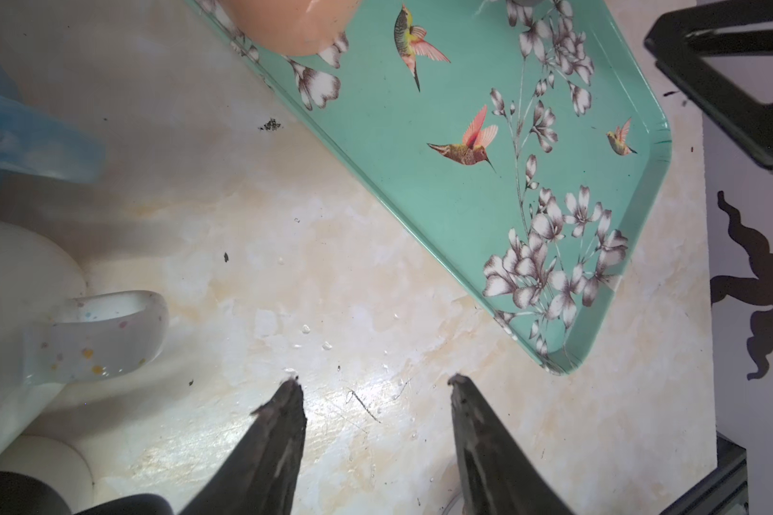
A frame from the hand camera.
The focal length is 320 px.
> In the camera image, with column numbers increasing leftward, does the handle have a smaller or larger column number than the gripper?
larger
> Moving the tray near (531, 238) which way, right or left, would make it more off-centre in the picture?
right
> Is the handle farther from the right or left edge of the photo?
right
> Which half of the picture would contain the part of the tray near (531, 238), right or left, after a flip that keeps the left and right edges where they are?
right
